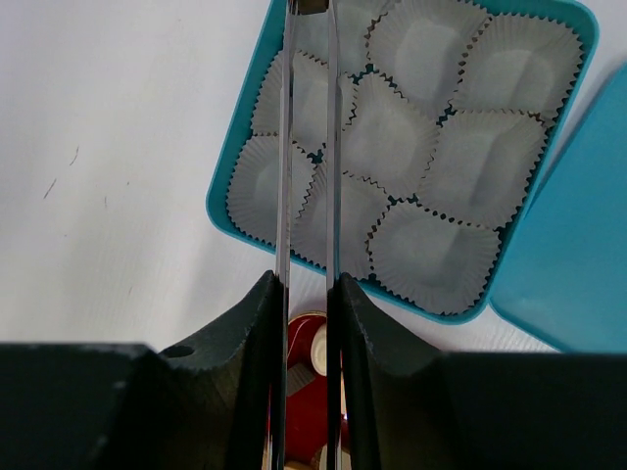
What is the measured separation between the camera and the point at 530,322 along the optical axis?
9.94 inches

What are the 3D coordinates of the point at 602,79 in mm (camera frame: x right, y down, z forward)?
(182, -98, 240)

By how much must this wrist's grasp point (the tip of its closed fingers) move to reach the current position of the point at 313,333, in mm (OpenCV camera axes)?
(2, 56, 138)

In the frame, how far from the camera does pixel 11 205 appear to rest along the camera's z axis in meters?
0.366

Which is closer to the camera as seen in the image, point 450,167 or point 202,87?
point 450,167

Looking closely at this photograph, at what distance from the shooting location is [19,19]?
0.357m

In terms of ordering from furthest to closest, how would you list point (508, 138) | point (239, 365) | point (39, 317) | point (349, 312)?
point (39, 317), point (508, 138), point (349, 312), point (239, 365)

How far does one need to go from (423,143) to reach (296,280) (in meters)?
0.135

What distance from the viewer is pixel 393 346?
0.259 feet

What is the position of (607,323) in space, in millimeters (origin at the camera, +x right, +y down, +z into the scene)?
(186, 57, 241)

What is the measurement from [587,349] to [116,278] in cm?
36.5

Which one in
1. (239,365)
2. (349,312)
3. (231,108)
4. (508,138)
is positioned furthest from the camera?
(231,108)

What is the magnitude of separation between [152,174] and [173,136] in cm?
3.8

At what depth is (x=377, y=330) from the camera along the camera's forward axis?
89 millimetres

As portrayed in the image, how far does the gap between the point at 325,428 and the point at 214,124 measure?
0.253 m

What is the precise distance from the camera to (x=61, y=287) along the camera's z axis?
13.92 inches

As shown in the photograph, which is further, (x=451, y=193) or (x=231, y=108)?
(x=231, y=108)

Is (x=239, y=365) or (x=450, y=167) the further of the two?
(x=450, y=167)

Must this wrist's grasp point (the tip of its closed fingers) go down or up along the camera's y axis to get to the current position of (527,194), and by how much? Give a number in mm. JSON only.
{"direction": "up", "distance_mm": 41}

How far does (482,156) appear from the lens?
25.4 cm

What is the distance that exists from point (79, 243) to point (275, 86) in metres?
0.231

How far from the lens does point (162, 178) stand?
1.058ft

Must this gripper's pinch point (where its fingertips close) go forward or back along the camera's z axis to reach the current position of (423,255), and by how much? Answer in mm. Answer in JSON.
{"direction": "forward", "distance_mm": 117}

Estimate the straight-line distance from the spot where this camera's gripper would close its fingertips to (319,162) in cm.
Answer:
12.6

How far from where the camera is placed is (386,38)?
0.257 metres

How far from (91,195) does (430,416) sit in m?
0.373

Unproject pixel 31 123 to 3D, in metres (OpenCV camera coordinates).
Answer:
(-0.266, -0.104, 0.357)
